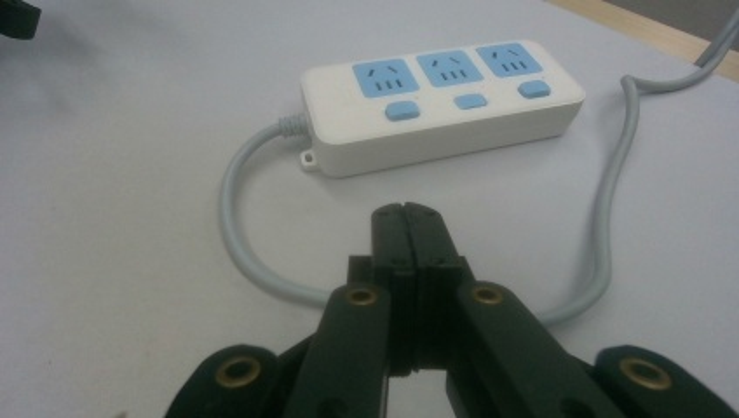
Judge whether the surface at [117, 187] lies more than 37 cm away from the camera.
nope

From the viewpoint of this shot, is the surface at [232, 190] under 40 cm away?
yep

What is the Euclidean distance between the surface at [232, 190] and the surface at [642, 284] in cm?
Roughly 21.8 cm.

